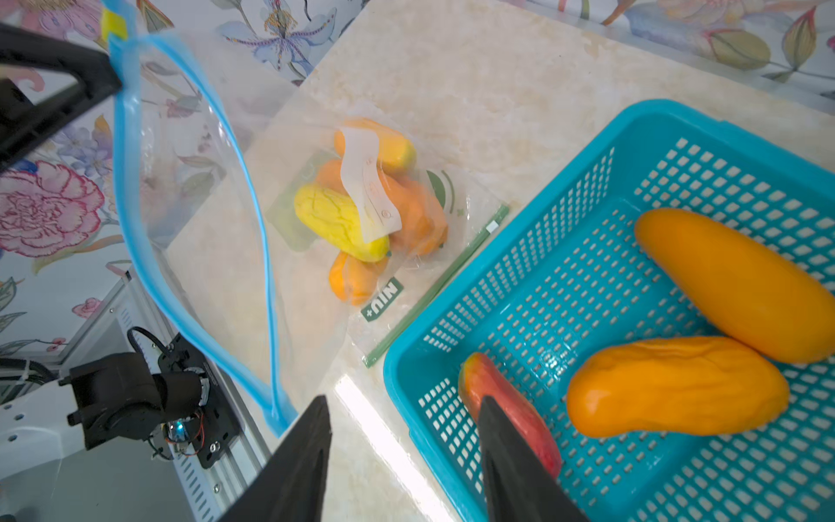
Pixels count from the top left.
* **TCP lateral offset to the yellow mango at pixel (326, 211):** 7.6 centimeters left.
